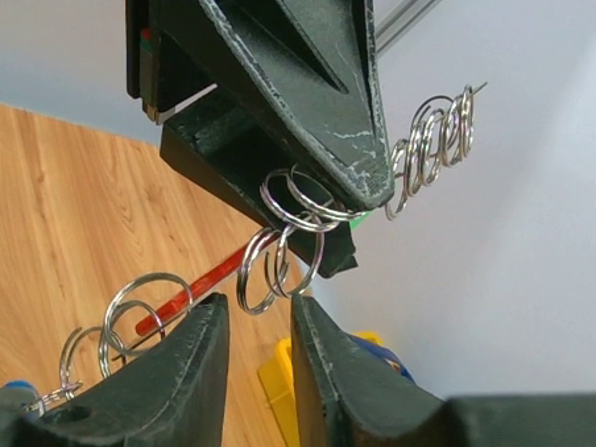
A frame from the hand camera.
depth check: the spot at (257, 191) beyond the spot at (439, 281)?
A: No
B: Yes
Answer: A: No
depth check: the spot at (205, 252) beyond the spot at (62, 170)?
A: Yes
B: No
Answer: A: Yes
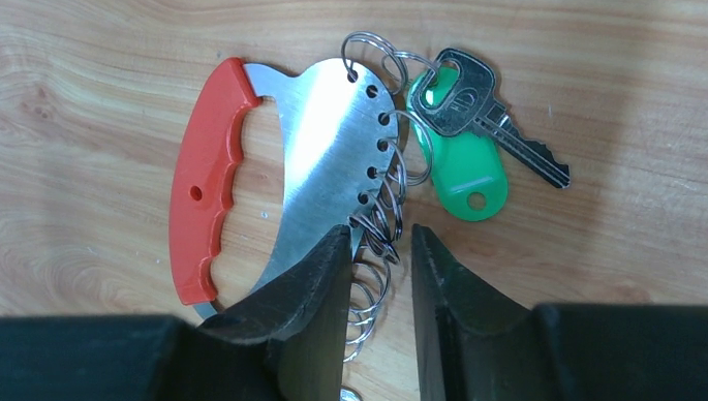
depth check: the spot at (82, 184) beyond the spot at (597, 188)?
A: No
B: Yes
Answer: B: Yes
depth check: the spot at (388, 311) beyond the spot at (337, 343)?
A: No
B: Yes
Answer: B: Yes
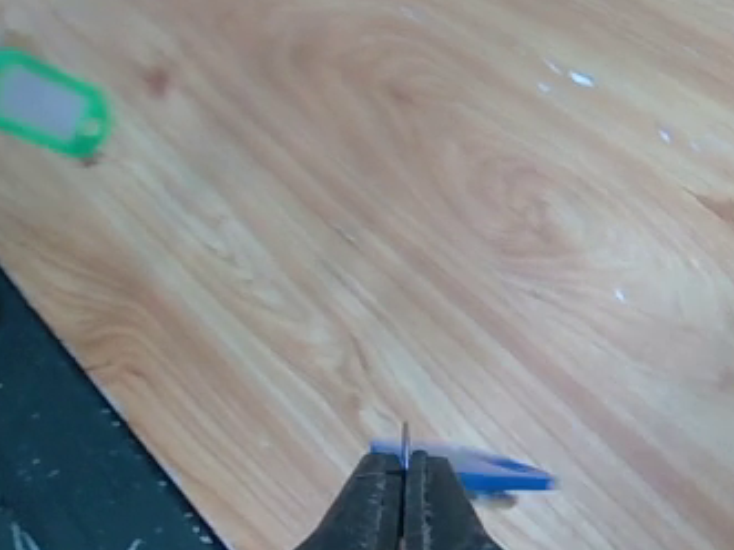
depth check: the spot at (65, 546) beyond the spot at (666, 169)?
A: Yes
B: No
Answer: A: Yes
